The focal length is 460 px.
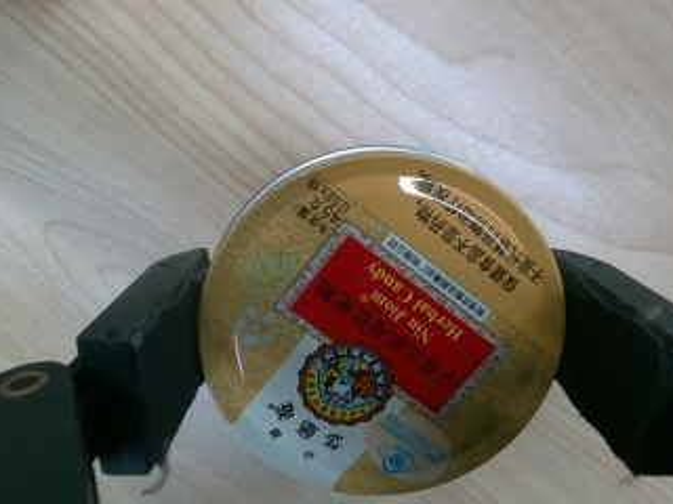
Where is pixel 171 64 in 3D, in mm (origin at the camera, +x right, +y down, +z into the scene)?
(-49, -56, 135)

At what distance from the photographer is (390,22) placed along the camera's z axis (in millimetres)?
132

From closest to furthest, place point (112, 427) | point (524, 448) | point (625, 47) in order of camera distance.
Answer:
1. point (112, 427)
2. point (625, 47)
3. point (524, 448)

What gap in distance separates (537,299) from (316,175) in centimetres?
4.1

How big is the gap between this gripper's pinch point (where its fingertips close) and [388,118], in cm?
5.5

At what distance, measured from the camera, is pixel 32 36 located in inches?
5.26

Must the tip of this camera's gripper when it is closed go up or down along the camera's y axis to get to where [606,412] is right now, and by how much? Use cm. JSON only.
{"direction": "down", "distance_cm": 1.8}

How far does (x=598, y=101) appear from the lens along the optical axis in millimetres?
136

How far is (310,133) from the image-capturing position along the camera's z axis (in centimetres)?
13.8

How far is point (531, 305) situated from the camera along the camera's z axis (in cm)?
7.5

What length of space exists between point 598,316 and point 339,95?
94mm

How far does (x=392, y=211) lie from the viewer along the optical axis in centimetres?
7.0

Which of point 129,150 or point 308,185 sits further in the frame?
point 129,150

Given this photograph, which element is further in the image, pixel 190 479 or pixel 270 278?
pixel 190 479

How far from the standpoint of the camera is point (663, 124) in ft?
0.45

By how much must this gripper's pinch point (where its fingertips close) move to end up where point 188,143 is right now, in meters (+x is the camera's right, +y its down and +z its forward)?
(-0.054, -0.042, 0.027)

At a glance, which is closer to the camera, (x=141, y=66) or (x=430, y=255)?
(x=430, y=255)

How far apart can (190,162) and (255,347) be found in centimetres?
8.4

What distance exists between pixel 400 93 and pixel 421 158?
0.07m

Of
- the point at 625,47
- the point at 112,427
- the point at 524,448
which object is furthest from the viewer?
the point at 524,448

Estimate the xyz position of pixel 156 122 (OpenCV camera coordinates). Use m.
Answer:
(-0.054, -0.039, 0.138)

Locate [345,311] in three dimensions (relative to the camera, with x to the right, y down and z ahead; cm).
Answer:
(0.2, 1.0, 7.3)

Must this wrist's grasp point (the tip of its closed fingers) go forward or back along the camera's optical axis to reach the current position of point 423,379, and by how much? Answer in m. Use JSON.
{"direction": "back", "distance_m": 0.036}

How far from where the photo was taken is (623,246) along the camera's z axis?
14.4 cm

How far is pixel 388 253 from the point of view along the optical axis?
0.233 ft

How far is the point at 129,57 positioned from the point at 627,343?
0.471 ft

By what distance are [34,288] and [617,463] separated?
0.676 feet
